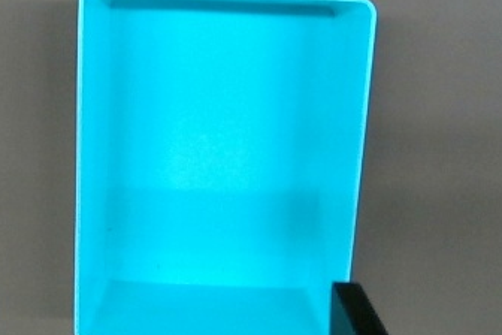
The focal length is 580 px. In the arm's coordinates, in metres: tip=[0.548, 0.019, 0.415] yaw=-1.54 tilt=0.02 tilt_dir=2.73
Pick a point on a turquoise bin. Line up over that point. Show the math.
Turquoise bin: pixel (221, 99)
Going straight down, the gripper lands at: (192, 92)
Error right in the image ≈ 0.027 m
Error up in the image ≈ -0.007 m
Image right, in the arm's axes = (cos(yaw), sin(yaw)) = (cos(-1.54), sin(-1.54)) = (0.031, -1.000)
Image up, in the arm's axes = (-sin(yaw), cos(yaw)) = (1.000, 0.031)
Move = error right × image right + error up × image up = 0.027 × (0.031, -1.000) + (-0.007) × (1.000, 0.031) = (-0.006, -0.027) m
Goal = tip + move = (0.548, 0.019) + (-0.006, -0.027) = (0.542, -0.008) m
Length of the move = √((-0.006)² + (-0.027)²) = 0.028 m
Lined up before moving (within 0.02 m)? 0.028 ≥ 0.02, so no
